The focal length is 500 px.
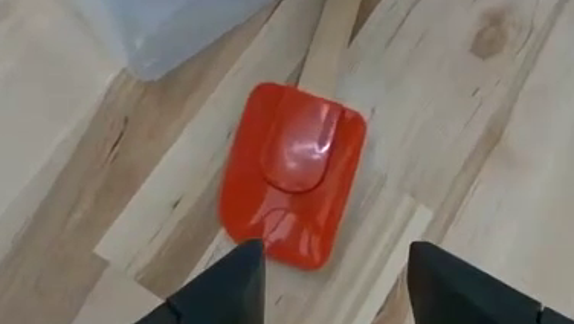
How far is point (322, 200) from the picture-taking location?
0.24 meters

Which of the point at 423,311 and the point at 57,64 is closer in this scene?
the point at 423,311

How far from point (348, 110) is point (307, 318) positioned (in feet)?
0.35

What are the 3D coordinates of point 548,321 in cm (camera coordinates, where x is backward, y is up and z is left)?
(-6.7, -2.2, -3.6)

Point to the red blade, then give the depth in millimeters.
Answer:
(293,176), 245 millimeters

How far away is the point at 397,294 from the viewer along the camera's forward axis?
249 millimetres

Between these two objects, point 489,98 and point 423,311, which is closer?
point 423,311

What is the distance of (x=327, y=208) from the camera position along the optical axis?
243mm

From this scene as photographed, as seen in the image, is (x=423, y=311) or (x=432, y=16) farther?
(x=432, y=16)

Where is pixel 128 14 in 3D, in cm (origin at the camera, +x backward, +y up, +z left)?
(-26.2, 7.7, 8.3)

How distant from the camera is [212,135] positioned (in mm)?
254

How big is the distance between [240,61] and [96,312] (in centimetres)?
14.4

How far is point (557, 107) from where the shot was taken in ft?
0.94

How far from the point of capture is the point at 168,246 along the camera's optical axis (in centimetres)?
23.8

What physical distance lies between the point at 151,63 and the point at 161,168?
2.20 inches

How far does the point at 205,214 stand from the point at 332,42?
0.12 metres

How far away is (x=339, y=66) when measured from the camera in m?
0.27

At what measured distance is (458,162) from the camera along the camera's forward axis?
27.1 cm
